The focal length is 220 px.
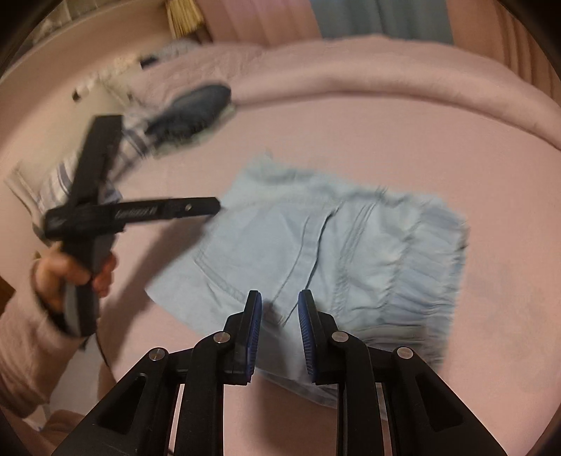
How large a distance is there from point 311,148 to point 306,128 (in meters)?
0.081

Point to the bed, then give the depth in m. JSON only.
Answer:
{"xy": [385, 133], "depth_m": 0.282}

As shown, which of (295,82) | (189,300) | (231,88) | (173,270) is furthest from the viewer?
(231,88)

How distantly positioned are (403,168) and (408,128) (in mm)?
120

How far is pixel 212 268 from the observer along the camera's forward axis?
18.7cm

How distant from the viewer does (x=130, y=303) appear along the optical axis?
0.717ft

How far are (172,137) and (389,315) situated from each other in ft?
1.895

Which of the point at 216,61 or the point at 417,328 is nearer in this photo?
the point at 417,328

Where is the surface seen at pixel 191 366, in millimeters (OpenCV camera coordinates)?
(-28, 42, 57)

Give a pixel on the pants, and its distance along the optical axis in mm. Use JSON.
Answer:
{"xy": [325, 245], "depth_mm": 160}

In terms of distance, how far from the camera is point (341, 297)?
0.450 feet

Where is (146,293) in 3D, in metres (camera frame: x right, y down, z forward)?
(-0.158, 0.068, 0.221)

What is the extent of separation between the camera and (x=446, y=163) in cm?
20.8

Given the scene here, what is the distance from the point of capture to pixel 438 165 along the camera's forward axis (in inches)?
8.29

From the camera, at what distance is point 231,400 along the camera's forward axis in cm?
12.9

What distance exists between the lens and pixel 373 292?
0.133 m

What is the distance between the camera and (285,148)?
331 mm

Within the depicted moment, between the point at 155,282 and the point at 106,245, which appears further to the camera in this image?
the point at 155,282

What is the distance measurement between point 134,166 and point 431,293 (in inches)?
32.48
